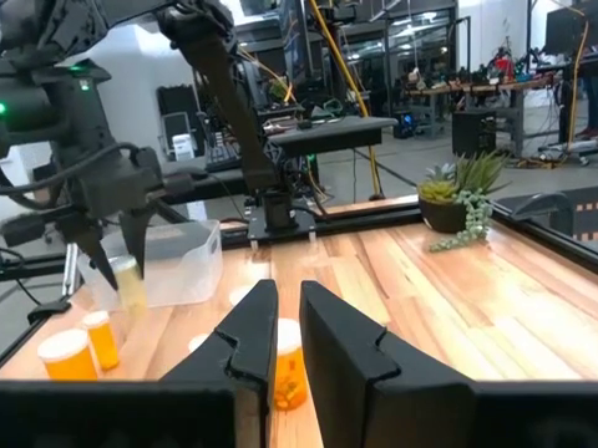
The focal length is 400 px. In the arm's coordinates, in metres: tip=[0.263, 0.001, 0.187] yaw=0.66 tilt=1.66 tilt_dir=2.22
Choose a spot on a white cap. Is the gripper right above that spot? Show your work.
White cap: pixel (64, 344)
Spot straight below the gripper: below the picture
Gap right in the picture: about -0.219 m
Gap up in the picture: about 0.245 m
Picture right, in the arm's axes = (cos(yaw), sin(yaw)) = (cos(0.66), sin(0.66)) = (0.790, 0.613)
Picture up, in the arm's axes = (-sin(yaw), cos(yaw)) = (-0.613, 0.790)
Move = gap right * picture right + gap up * picture up = -0.219 * (0.790, 0.613) + 0.245 * (-0.613, 0.790) = (-0.323, 0.059) m
Goal = tip + move = (0.263, 0.001) + (-0.323, 0.059) = (-0.060, 0.060) m
Distance to move = sqrt((-0.323)^2 + 0.059^2) = 0.328 m
Lined up (within 0.02 m)? 0.328 >= 0.02, so no
